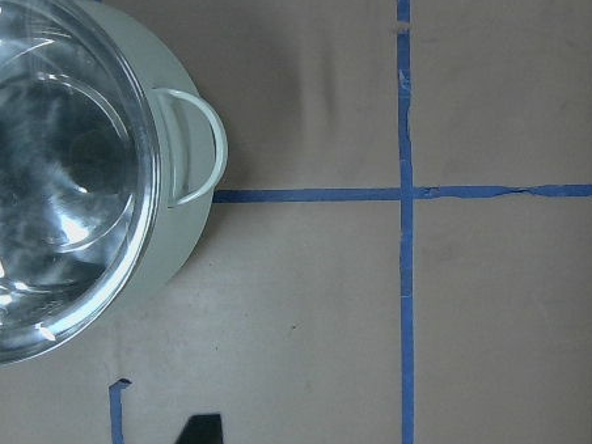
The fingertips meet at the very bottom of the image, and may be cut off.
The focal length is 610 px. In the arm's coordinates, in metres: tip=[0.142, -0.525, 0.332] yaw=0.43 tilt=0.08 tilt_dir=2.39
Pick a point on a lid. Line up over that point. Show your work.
Lid: at (49, 161)
Where the gripper would land: (388, 262)
Error right in the image: about -0.251 m
Error up in the image: about 0.084 m
Image right, in the arm's axes = (cos(yaw), sin(yaw)) = (cos(0.43), sin(0.43)) = (0.909, 0.417)
Image up, in the arm's axes = (-sin(yaw), cos(yaw)) = (-0.417, 0.909)
Move = error right * image right + error up * image up = -0.251 * (0.909, 0.417) + 0.084 * (-0.417, 0.909) = (-0.263, -0.028) m
Target = tip + move = (0.142, -0.525) + (-0.263, -0.028) = (-0.121, -0.553) m
Distance to move = sqrt((-0.263)^2 + (-0.028)^2) = 0.264 m
Already lined up (within 0.02 m)? 0.264 >= 0.02, so no
